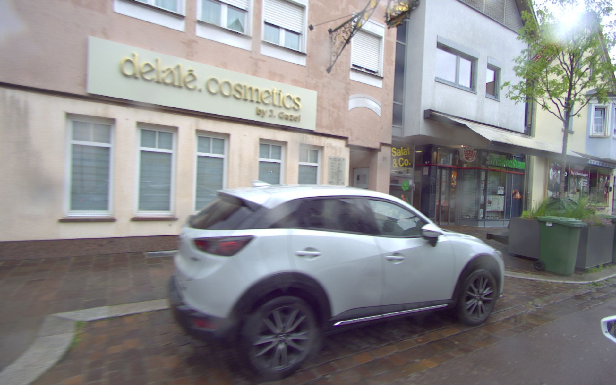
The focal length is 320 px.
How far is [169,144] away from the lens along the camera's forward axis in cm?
676

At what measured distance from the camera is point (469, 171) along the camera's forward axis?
12756 mm

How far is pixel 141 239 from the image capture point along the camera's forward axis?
6396mm

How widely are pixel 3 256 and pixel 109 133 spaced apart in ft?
8.60

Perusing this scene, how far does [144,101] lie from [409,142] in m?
9.12

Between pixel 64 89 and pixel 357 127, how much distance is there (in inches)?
269

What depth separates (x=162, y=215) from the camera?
656 cm

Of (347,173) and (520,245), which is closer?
(520,245)

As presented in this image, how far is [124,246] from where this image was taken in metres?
6.22

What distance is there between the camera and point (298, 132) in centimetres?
824

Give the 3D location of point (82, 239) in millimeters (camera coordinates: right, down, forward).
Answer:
(-4266, 795, 5905)

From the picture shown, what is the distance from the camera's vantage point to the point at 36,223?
18.1 feet

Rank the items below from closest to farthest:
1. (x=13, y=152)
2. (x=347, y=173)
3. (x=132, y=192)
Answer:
(x=13, y=152) < (x=132, y=192) < (x=347, y=173)

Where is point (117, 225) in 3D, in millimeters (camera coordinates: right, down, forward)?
(-3773, 584, 6186)

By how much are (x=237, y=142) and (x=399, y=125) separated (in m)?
5.61

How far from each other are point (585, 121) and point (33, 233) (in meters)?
22.3

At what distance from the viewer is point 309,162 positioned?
8.75 metres

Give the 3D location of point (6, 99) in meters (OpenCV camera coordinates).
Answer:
(-5.06, -1.52, 5.27)

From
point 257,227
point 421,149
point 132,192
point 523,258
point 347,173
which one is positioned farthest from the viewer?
point 421,149

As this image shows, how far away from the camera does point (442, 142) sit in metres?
12.0

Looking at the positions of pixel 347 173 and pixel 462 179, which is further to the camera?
pixel 462 179

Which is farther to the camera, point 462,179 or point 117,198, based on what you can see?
point 462,179

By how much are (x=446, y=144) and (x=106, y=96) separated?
11157 millimetres
